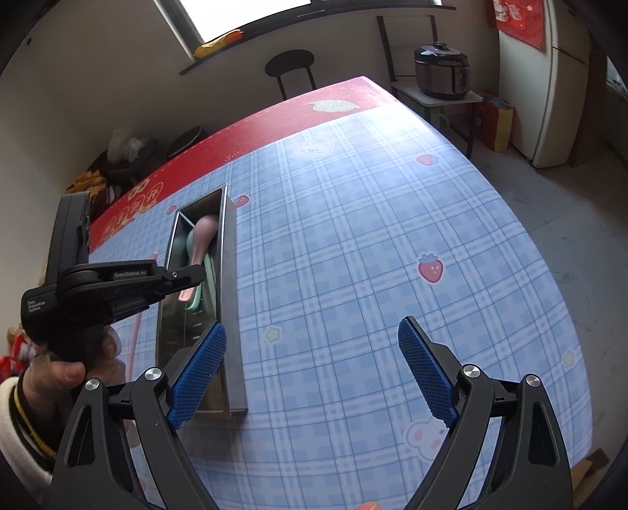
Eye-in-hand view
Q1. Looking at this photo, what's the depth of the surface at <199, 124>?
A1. 1074 millimetres

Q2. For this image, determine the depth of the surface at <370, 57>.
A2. 928 millimetres

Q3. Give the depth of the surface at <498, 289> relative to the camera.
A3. 170 millimetres

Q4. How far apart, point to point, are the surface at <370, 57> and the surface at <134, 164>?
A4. 1345 millimetres

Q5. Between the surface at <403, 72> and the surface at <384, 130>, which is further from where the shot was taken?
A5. the surface at <403, 72>

